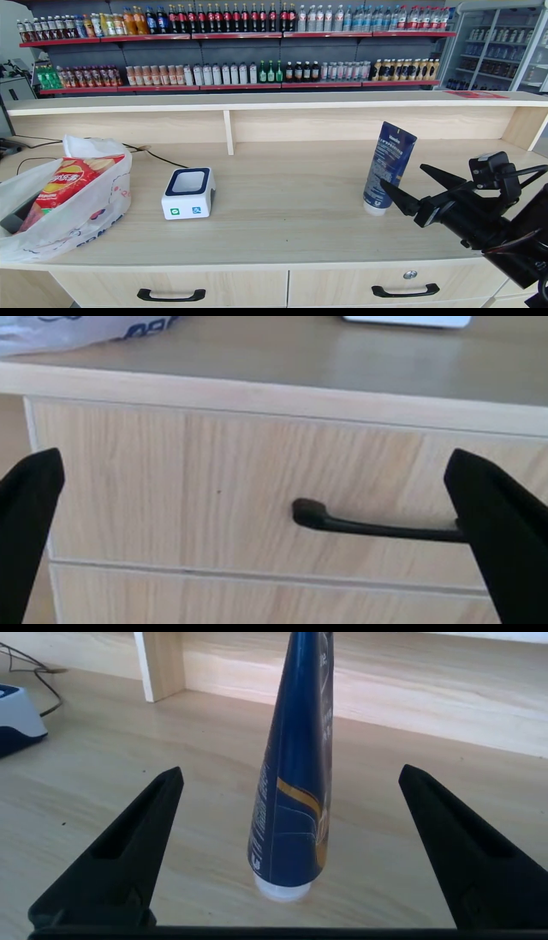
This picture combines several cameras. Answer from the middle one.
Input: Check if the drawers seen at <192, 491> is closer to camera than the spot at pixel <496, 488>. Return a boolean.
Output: false
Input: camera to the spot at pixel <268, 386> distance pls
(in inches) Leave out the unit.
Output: 10.5
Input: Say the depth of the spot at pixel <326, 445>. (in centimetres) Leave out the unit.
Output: 29.7
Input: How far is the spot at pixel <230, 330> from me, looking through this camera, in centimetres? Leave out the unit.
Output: 31.2
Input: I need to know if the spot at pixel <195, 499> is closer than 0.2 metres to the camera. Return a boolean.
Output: false
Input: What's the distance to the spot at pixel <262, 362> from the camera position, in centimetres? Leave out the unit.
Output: 28.6
